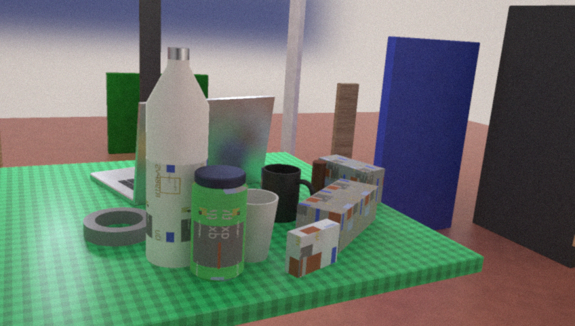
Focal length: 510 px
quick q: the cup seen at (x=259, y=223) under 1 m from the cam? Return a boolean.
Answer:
true
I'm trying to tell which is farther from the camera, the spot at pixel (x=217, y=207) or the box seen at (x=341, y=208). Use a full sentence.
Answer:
Between the box seen at (x=341, y=208) and the spot at pixel (x=217, y=207), the one that lies farther from the camera is the box seen at (x=341, y=208).
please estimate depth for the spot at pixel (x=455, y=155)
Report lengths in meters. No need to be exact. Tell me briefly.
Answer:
The depth of the spot at pixel (x=455, y=155) is 2.61 m.
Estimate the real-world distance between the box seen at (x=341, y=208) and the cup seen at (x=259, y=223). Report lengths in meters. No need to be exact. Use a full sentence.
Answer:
The segment joining the box seen at (x=341, y=208) and the cup seen at (x=259, y=223) has a length of 0.15 m.
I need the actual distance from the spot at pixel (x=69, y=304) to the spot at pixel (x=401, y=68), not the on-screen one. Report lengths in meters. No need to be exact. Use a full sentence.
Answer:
Between the spot at pixel (x=69, y=304) and the spot at pixel (x=401, y=68), the distance is 1.94 m.
